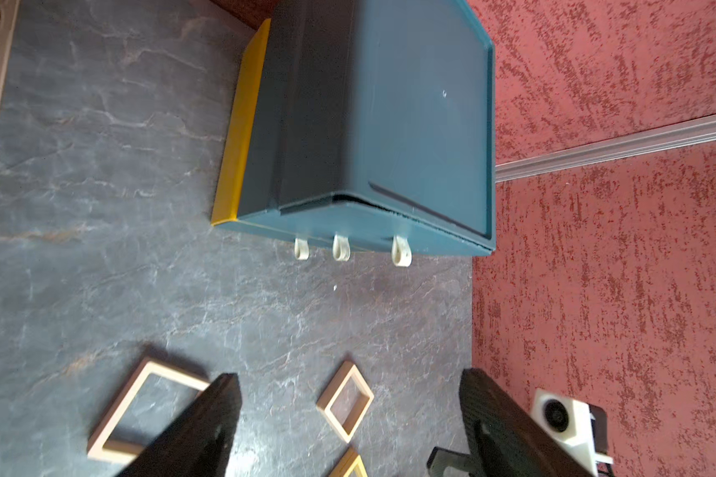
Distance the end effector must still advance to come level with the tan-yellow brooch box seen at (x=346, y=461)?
About 15 cm along the axis.

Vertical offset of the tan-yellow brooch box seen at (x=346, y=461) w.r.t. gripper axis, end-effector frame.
The tan-yellow brooch box seen at (x=346, y=461) is 37 cm down.

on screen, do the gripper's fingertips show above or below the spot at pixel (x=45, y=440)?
The gripper's fingertips appear above the spot at pixel (x=45, y=440) in the photo.

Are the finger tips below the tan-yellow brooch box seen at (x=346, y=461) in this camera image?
No.

